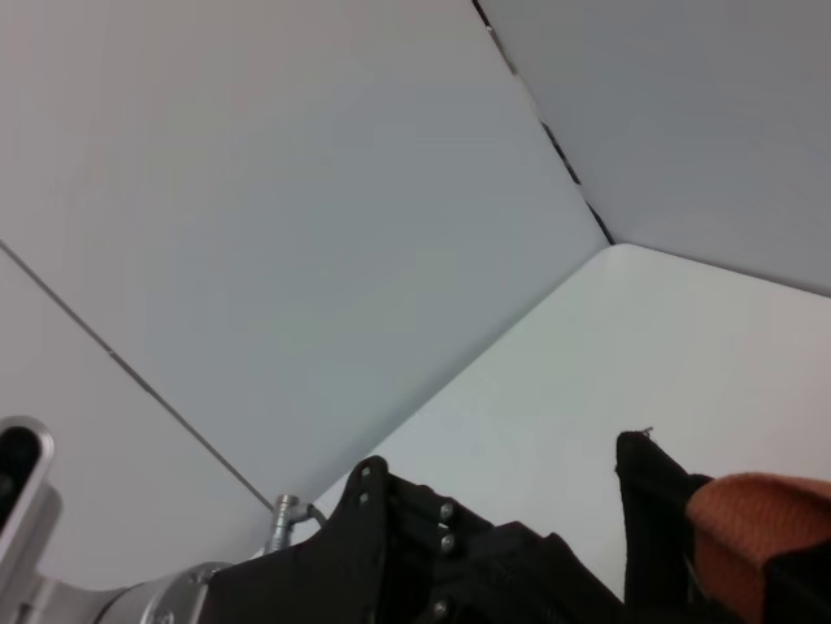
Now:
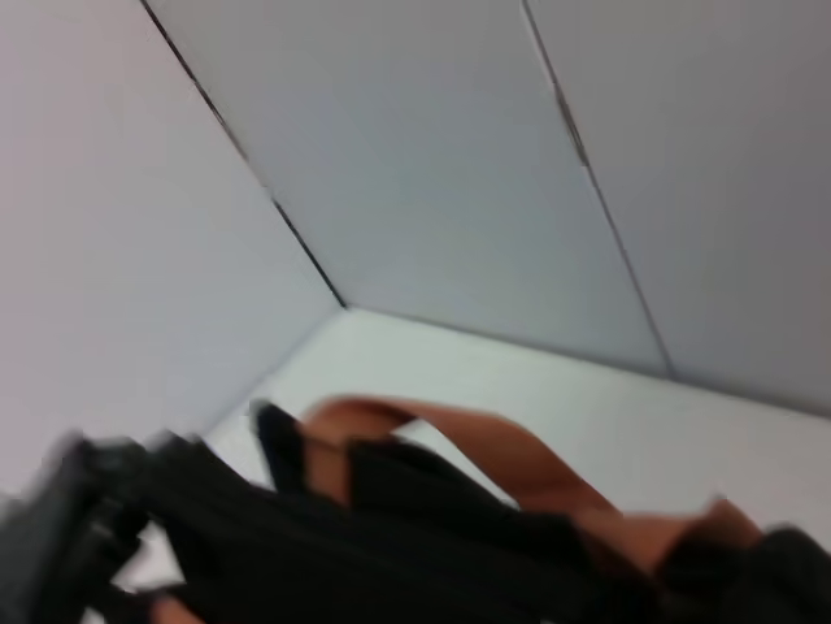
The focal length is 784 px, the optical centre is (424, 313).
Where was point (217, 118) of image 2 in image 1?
[497, 41]
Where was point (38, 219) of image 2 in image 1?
[317, 156]
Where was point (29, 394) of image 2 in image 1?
[306, 334]
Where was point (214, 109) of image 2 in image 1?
[495, 31]
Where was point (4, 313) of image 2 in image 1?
[285, 253]
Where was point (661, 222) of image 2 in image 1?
out of view
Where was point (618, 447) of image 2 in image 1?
out of view
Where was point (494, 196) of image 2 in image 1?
out of view
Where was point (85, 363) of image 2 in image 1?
[357, 305]
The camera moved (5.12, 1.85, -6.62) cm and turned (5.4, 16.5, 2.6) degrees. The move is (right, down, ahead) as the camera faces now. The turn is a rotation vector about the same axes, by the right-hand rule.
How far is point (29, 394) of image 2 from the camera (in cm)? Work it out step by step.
Same point in image 1: (306, 334)
Lens distortion: small
Corrected for the turn = (306, 334) rotated by (-5.4, -16.5, -2.6) degrees = (58, 426)
Shift in y = 426 - 394 = 32 px
Pixels from centre = 426 - 313 = 113 px
Depth = (focal length × move down - pixels from centre × move ahead) / shift = (784 × 1.85 - 113 × (-6.62)) / 32 = (1450.4 - (-748.06)) / 32 = 2198.46 / 32 = 68.7 cm
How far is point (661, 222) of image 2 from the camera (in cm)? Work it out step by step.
Same point in image 1: out of view, so can't triangulate
Depth by eye ≈ 40.8 cm
